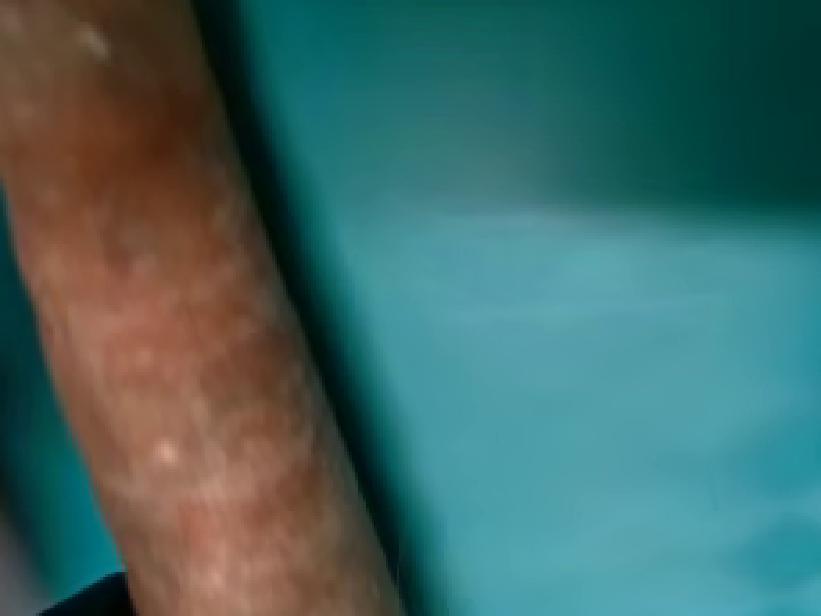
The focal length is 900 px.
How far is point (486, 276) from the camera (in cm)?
8.3
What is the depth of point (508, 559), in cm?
10.9
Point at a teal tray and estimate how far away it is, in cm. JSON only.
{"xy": [789, 101], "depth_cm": 7.2}
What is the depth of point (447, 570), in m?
0.11
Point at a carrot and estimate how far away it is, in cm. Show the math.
Position in the image: (184, 373)
Edge pixels: (45, 349), (276, 269)
Apparent span = √((276 − 45)² + (349 − 269)²) = 244 px
Actual span ≈ 1.9 cm
Depth = focal length × actual span ÷ apparent span = 900 × 1.9 ÷ 244 = 7.0 cm
